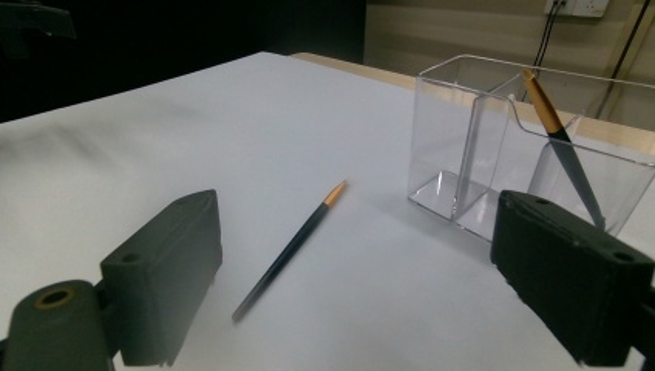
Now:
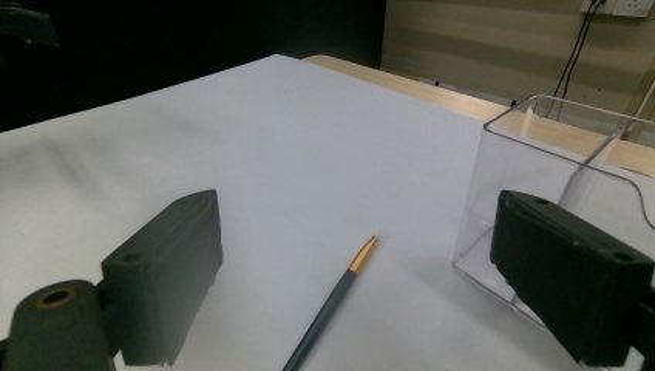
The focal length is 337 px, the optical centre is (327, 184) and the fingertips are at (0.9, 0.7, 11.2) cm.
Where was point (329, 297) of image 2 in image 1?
[306, 221]
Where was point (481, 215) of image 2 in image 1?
[429, 163]
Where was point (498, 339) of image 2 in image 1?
[439, 243]
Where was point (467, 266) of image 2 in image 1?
[418, 198]
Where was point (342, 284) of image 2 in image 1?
[317, 214]
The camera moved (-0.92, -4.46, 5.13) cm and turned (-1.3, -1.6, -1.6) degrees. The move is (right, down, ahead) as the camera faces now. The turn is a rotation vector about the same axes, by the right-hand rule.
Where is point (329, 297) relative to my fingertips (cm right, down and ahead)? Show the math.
In image 1: (306, 221)
Lens distortion: small
Corrected for the turn = (306, 221) rotated by (1.3, 1.6, 1.6) degrees = (315, 213)
Parallax in y = 213 − 297 = -84 px
Pixels from centre = 213 − 184 = 29 px
Depth = (focal length × move down − pixels from centre × move ahead) ÷ parallax = (337 × (-4.46) − 29 × 5.13) ÷ (-84) = (-1503.02 − 148.77) ÷ (-84) = -1651.79 ÷ (-84) = 19.7 cm
Right of the camera = (x − centre x) × depth ÷ focal length = (329 − 327) × 19.7 ÷ 337 = 0.1 cm
Down from the camera = (y − centre y) × depth ÷ focal length = (297 − 184) × 19.7 ÷ 337 = 6.6 cm
From the fingertips = (right, down, depth) − fingertips = (0.1, 6.6, 19.7) − (0.9, 0.7, 11.2) = (-0.8, 5.9, 8.5) cm
Is that point where the fingertips would close? no
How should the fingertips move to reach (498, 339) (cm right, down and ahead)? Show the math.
In image 1: (439, 243)
Lens distortion: small
Corrected for the turn = (439, 243) rotated by (1.3, 1.6, 1.6) degrees = (447, 239)
Parallax in y = 239 − 339 = -100 px
Pixels from centre = 239 − 184 = 55 px
Depth = (focal length × move down − pixels from centre × move ahead) ÷ parallax = (337 × (-4.46) − 55 × 5.13) ÷ (-100) = (-1503.02 − 282.15) ÷ (-100) = -1785.17 ÷ (-100) = 17.9 cm
Right of the camera = (x − centre x) × depth ÷ focal length = (498 − 327) × 17.9 ÷ 337 = 9.1 cm
Down from the camera = (y − centre y) × depth ÷ focal length = (339 − 184) × 17.9 ÷ 337 = 8.2 cm
From the fingertips = (right, down, depth) − fingertips = (9.1, 8.2, 17.9) − (0.9, 0.7, 11.2) = (8.2, 7.5, 6.7) cm
Is that point where the fingertips would close? no
